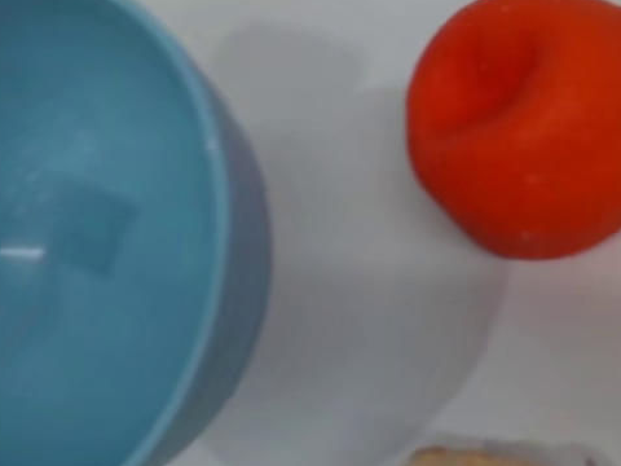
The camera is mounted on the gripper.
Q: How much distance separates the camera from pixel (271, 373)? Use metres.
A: I'd estimate 0.290 m.
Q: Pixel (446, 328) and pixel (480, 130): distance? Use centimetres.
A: 7.3 cm or so.
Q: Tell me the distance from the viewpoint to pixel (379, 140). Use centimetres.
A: Its depth is about 31.1 cm.
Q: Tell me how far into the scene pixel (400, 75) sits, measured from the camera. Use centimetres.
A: Its depth is about 32.1 cm.
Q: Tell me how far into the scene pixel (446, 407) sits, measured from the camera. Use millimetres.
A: Around 244 mm.
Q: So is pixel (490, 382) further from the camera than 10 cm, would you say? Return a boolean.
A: true
